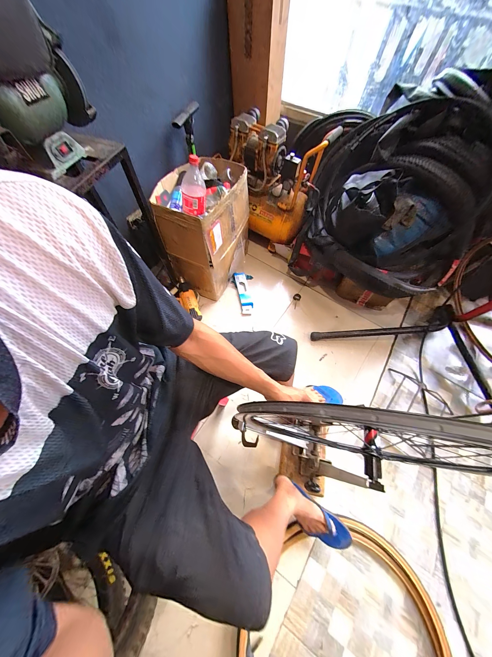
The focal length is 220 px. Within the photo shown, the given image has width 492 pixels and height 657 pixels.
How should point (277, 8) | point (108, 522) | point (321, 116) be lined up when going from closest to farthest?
point (108, 522)
point (277, 8)
point (321, 116)

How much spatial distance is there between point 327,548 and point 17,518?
1.030 metres

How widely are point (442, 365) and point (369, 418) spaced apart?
1.277 meters

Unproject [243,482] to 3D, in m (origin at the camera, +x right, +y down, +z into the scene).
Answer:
(-0.011, 0.631, 0.883)

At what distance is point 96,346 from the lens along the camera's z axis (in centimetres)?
24.3

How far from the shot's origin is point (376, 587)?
29.97 inches

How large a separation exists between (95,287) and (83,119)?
69.4 centimetres

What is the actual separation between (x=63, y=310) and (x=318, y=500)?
1037 mm

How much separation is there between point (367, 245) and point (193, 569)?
1.214m

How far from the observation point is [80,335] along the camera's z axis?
0.720 ft

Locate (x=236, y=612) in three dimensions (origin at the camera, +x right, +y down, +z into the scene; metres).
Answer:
(-0.016, 0.490, 0.371)

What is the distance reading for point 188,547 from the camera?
0.390 meters

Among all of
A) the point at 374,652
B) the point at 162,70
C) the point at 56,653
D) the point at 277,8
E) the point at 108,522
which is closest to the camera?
the point at 56,653

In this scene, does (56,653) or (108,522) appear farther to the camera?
(108,522)

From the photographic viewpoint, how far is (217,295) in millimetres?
1176

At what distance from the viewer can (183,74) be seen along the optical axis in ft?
3.061

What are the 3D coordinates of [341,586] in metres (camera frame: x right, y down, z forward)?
(0.335, 0.908, 0.759)

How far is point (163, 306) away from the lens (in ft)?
1.057

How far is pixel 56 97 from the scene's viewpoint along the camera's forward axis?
49.6 centimetres

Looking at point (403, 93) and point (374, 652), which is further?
point (403, 93)

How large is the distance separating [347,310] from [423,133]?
775mm

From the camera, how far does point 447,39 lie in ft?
3.183
